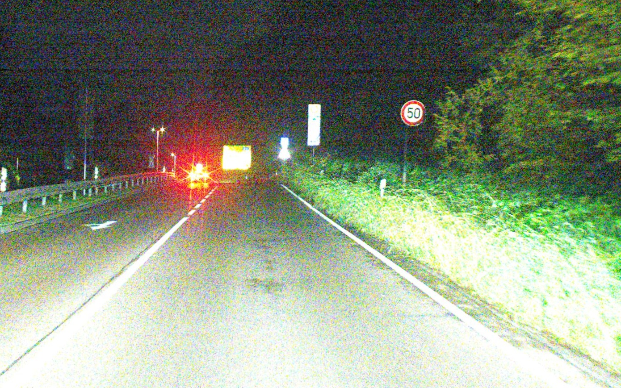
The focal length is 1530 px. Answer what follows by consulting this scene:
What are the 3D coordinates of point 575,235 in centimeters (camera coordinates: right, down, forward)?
(304, 47, 1764)

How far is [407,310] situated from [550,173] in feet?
15.2

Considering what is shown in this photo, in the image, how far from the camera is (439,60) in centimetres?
3971

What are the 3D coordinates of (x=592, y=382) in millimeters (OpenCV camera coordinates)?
(1929, 1285, 10559)

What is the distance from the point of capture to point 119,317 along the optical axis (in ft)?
47.6

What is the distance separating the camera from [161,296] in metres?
16.7

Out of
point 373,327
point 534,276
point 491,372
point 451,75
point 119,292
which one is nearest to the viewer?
point 491,372

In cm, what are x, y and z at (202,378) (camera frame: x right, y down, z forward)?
(-75, 127, 1062)

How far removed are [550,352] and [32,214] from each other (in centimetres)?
2719

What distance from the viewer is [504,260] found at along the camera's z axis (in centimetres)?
1666

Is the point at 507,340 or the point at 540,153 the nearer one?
the point at 507,340

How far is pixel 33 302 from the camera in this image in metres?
16.2

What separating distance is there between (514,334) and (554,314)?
1.41ft

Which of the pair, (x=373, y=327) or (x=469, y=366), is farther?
(x=373, y=327)

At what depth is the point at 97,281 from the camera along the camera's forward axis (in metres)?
18.8

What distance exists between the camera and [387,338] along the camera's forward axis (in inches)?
513

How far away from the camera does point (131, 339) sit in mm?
12744

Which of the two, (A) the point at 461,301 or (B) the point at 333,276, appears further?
(B) the point at 333,276

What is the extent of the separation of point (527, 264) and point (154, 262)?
7.94m

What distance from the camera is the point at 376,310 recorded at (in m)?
15.3

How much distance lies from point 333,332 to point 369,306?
239 cm

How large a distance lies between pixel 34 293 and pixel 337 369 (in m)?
7.13

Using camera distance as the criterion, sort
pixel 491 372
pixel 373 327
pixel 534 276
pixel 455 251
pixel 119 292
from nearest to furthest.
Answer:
1. pixel 491 372
2. pixel 373 327
3. pixel 534 276
4. pixel 119 292
5. pixel 455 251
